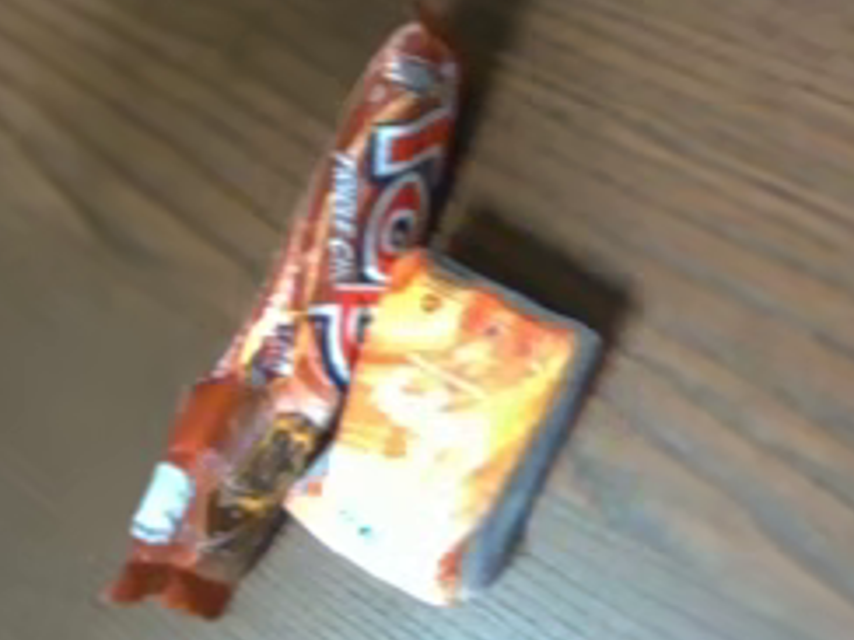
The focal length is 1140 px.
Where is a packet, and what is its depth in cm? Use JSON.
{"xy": [253, 421], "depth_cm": 29.2}
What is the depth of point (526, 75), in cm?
30.1
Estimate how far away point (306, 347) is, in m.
0.30
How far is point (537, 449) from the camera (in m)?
0.27
